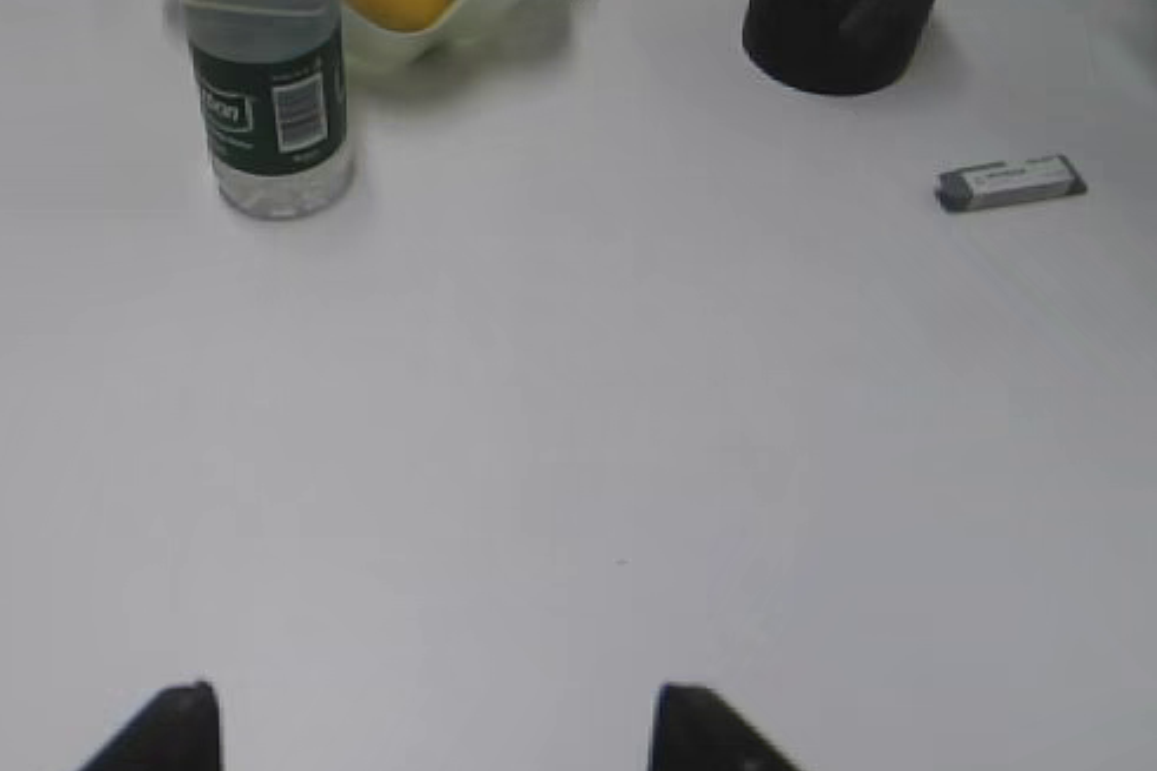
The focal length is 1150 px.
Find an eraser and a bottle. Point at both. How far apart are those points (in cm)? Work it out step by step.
Eraser: pixel (1000, 182), depth: about 48.0 cm
Bottle: pixel (260, 3), depth: about 39.5 cm
Offset in the image plane: about 29.6 cm
Depth offset = 48.0 - 39.5 = 8.5 cm
Distance = sqrt(offset in the image plane^2 + depth offset^2) = sqrt(29.6^2 + 8.5^2) = 30.8 cm
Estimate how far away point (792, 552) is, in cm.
37.9
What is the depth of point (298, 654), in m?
0.354
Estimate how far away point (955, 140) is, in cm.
50.8
